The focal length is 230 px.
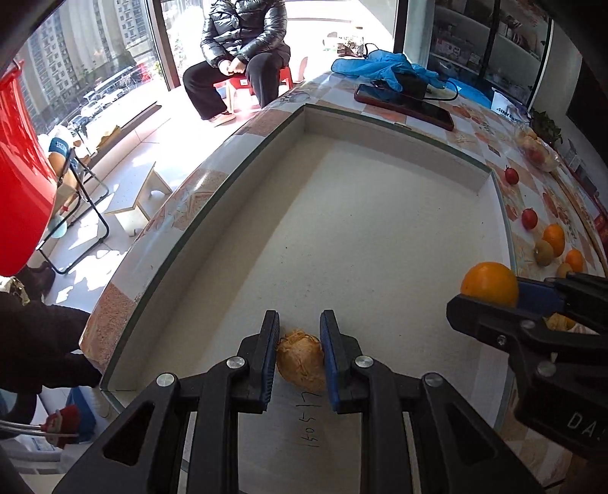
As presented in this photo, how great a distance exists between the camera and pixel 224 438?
45mm

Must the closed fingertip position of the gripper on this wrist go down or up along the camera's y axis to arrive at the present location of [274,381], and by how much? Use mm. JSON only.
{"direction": "down", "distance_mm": 30}

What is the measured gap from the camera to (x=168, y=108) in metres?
1.244

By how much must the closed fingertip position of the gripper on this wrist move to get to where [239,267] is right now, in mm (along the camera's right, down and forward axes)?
(-38, -30, 17)

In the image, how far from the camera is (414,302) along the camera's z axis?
0.439 ft

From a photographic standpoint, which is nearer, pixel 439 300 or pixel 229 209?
pixel 439 300

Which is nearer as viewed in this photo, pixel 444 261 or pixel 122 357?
pixel 122 357

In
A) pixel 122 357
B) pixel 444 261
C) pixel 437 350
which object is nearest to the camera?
pixel 122 357

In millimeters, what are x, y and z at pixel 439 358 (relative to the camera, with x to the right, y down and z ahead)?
(86, 60, 115)

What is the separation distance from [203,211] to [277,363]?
0.096 meters

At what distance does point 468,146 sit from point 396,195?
200 millimetres

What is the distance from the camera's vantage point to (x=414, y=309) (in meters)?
0.132

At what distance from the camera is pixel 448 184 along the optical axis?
189 mm

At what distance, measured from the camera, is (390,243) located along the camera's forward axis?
0.156m

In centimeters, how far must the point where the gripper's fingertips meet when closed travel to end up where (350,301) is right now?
3.3

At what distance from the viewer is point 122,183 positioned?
749mm

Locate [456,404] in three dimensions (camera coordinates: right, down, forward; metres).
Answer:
(0.049, 0.045, 0.050)

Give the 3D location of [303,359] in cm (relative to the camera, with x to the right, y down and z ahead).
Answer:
(0.2, 4.4, 9.7)

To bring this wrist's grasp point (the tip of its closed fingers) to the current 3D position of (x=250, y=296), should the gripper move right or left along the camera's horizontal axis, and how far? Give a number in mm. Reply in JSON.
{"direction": "left", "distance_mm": 28}

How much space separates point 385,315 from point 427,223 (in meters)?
0.089

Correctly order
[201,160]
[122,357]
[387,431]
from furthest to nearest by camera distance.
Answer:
[201,160] > [122,357] > [387,431]

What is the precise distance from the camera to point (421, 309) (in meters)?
0.131

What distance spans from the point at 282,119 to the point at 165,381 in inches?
10.68

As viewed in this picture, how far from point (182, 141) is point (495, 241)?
5.059ft

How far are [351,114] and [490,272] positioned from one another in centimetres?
18.8

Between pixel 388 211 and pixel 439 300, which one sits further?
pixel 388 211

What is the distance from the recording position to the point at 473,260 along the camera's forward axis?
0.149 m
